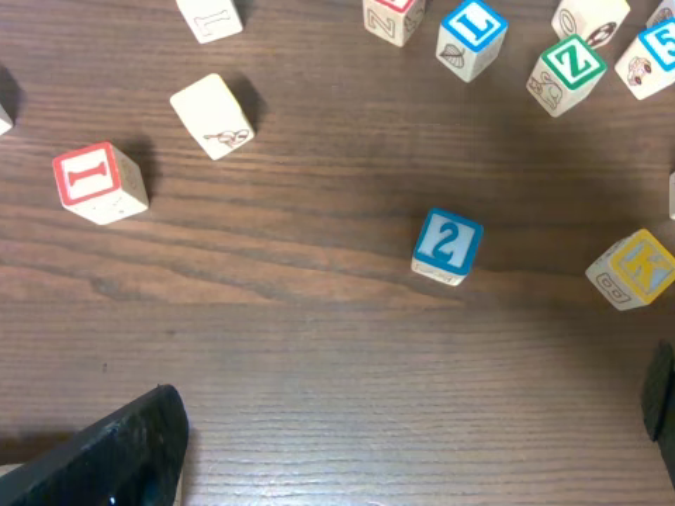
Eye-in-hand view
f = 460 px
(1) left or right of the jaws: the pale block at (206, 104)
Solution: left
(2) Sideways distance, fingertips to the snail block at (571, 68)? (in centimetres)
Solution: right 9.5 centimetres
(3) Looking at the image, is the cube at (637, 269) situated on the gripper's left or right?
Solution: right
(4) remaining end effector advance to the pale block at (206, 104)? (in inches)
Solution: 7.4 inches
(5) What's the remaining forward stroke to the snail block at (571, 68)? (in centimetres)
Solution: 21.3 centimetres
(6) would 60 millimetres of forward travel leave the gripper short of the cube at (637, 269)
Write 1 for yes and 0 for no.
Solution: 1
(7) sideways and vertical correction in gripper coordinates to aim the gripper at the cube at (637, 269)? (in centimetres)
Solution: right 11.9 centimetres, down 3.6 centimetres
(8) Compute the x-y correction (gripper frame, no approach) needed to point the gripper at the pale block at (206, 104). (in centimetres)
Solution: left 11.1 centimetres, up 4.1 centimetres
